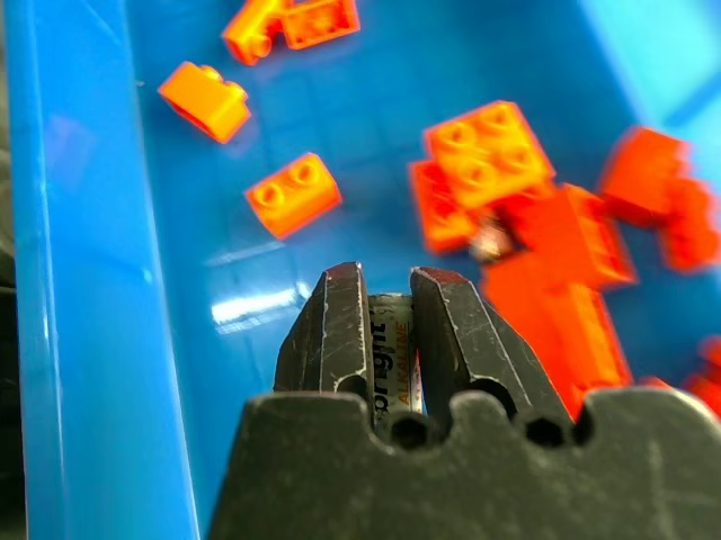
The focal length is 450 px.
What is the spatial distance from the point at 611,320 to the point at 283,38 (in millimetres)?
180

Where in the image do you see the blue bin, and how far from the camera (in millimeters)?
(91, 282), 131 millimeters

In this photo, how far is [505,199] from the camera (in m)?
0.146

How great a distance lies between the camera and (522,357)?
2.75 inches

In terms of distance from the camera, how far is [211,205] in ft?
0.596

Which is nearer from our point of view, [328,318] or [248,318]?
[328,318]

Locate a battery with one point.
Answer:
(391, 362)

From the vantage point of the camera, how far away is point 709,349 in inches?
5.65

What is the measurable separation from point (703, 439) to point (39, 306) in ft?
0.455

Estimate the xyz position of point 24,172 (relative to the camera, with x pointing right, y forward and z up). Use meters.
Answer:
(-0.095, 0.125, 0.028)

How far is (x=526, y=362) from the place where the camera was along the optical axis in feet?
0.225

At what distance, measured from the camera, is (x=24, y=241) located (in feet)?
0.391

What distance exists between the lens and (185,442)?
0.153m

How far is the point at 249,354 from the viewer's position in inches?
6.38

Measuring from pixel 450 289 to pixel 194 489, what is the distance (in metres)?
0.118

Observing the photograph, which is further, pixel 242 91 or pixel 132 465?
pixel 242 91

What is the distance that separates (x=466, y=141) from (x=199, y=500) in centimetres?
14.8

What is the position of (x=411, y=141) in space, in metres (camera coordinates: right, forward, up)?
(0.023, 0.182, 0.053)

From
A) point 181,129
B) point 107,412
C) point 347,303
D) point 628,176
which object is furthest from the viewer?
point 181,129
